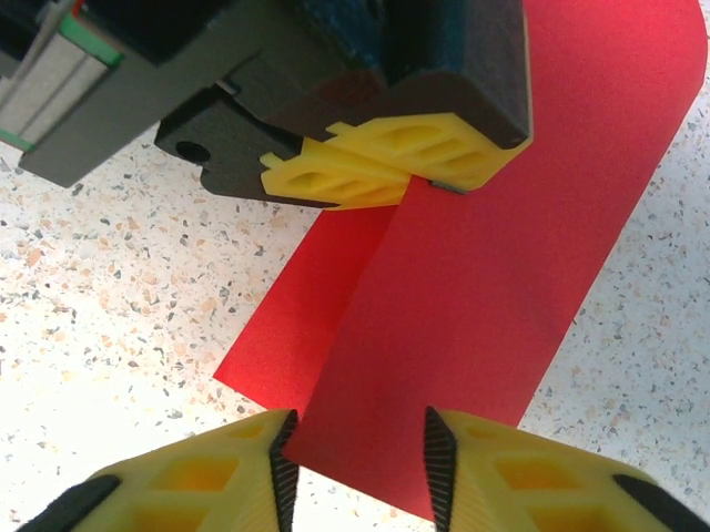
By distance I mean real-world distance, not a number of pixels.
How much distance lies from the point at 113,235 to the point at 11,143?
6.7 cm

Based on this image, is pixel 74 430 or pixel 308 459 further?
pixel 74 430

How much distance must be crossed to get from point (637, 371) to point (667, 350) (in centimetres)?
1.6

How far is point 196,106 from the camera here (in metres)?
0.065

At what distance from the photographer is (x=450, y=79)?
5.5cm

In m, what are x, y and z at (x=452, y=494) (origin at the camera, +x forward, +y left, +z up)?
(0.081, -0.018, -0.042)

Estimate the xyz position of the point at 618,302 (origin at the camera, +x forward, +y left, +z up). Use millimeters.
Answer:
(169, -103, -12)

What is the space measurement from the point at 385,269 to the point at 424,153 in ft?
0.095

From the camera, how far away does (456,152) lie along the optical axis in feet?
0.272

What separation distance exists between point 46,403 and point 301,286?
0.281 feet

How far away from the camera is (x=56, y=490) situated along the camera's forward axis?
13.2cm

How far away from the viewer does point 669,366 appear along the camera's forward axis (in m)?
0.173

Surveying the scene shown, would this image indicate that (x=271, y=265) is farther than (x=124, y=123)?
Yes

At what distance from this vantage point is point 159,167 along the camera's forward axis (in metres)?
0.140

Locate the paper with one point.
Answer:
[477,277]

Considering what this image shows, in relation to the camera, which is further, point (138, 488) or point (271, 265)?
point (271, 265)

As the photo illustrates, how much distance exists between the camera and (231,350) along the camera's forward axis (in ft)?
0.466

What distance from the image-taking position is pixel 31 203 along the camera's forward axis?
0.435 ft
